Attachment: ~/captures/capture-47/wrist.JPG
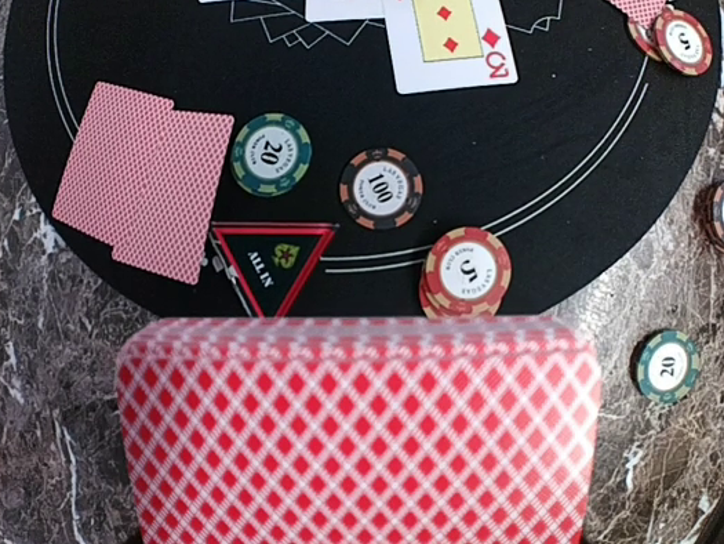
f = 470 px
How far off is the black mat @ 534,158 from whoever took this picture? 22.1 cm
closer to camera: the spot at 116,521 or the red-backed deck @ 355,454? The red-backed deck @ 355,454
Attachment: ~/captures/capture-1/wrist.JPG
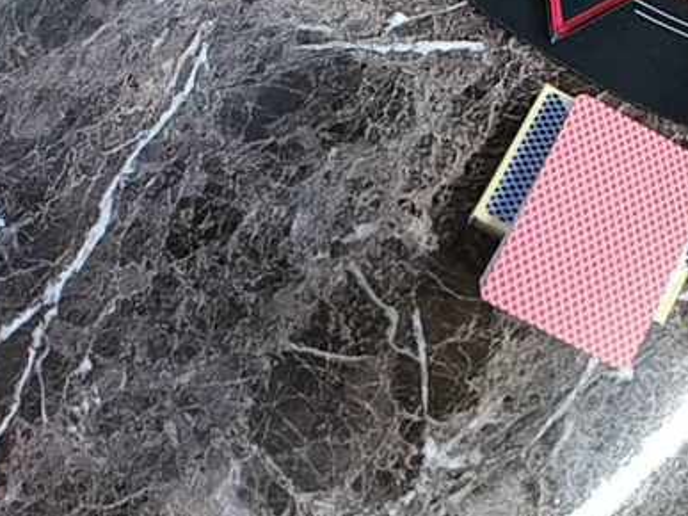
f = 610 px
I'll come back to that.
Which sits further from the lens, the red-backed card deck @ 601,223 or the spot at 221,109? The spot at 221,109
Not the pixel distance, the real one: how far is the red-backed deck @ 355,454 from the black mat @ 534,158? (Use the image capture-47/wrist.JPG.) 20.4 cm
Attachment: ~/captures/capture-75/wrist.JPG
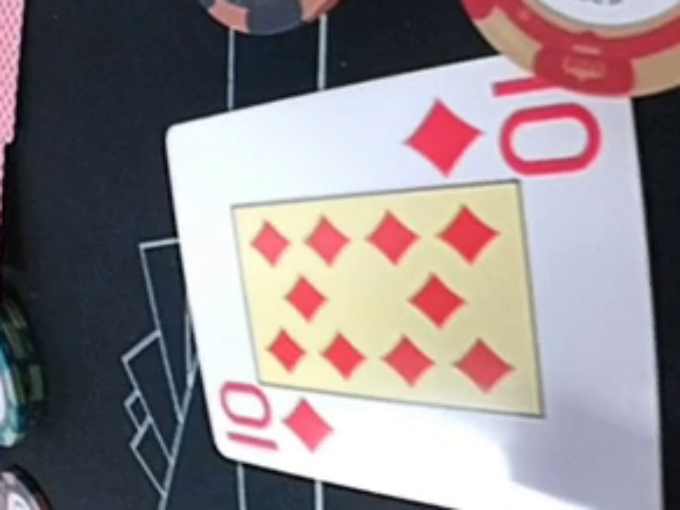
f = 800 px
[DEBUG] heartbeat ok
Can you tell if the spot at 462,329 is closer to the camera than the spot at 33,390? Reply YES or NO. YES
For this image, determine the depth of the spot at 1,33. 18.5 cm
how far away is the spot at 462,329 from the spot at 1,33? 14.4 cm
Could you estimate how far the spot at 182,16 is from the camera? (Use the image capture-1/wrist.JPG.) 28.4 cm
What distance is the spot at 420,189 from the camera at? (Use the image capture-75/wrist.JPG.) 10.7 cm
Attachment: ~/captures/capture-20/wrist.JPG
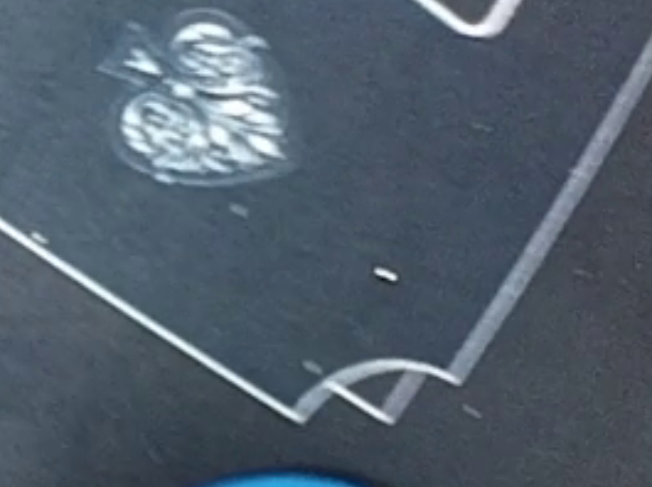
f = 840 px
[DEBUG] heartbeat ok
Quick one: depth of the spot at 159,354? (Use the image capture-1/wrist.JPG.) 27.3 cm
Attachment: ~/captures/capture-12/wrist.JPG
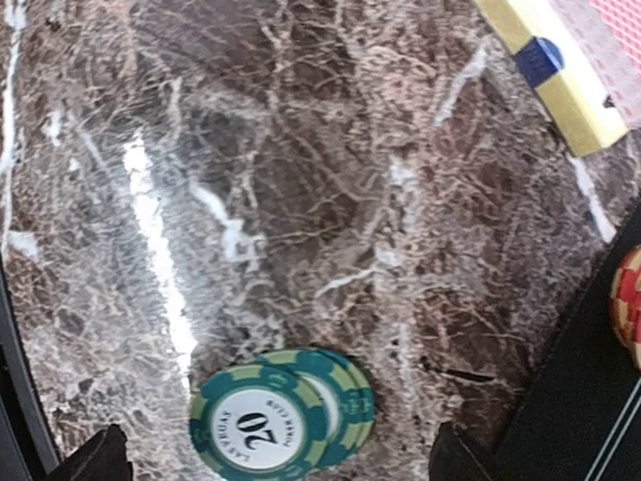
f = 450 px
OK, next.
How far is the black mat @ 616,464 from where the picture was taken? 13.1 cm
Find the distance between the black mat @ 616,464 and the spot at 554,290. 7.9 cm
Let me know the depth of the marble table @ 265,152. 13.0 cm
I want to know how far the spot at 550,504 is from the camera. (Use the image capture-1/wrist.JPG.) 24.0 cm
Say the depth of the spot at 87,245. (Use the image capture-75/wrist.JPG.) 17.1 cm
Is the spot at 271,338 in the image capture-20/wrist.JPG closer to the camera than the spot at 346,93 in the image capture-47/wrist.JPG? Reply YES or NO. YES
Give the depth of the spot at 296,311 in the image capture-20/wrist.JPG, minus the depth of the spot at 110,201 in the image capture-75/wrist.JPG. -6.4 cm
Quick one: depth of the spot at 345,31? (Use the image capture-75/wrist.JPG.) 11.2 cm
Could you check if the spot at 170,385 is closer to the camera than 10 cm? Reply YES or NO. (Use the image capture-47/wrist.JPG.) YES
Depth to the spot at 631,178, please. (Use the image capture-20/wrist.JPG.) 10.5 cm
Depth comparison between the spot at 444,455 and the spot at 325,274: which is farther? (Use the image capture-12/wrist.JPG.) The spot at 325,274
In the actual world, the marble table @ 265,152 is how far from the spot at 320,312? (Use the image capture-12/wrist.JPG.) 5.0 cm
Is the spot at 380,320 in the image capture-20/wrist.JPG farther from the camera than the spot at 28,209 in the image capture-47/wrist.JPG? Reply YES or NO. NO
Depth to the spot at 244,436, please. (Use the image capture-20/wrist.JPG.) 9.7 cm
